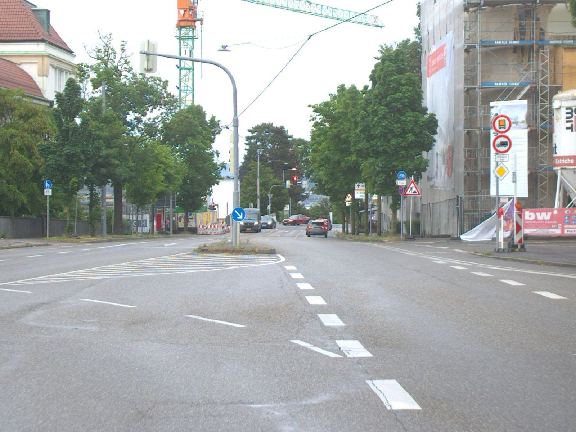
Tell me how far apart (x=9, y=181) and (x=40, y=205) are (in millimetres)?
2318

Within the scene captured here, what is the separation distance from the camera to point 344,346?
41.6 feet

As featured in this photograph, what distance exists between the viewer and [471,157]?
60.0 m

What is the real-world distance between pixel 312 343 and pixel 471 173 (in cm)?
4793

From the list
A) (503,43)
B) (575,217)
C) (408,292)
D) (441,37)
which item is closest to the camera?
(408,292)

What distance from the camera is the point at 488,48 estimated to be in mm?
62006

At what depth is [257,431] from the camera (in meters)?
8.04

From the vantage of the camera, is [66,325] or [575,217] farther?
[575,217]

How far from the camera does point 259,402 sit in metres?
9.12

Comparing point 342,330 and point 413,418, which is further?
point 342,330

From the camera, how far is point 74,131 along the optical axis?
61.2 meters

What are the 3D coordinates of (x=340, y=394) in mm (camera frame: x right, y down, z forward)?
(404, 1381, 9605)

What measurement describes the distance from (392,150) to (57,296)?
145ft

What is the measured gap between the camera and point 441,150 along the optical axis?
70.1 m

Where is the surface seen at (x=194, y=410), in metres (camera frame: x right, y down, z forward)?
(-0.67, 1.39, 8.85)

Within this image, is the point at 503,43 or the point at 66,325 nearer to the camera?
the point at 66,325

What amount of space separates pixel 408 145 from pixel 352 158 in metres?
18.4

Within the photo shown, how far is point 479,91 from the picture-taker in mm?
61468

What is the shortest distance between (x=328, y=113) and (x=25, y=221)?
22830mm

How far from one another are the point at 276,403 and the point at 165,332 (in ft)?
16.5

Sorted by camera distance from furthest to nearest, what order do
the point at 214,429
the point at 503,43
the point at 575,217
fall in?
the point at 503,43
the point at 575,217
the point at 214,429

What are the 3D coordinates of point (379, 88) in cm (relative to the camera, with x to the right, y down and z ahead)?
(509, -709, 6882)

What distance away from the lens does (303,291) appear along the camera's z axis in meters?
20.0
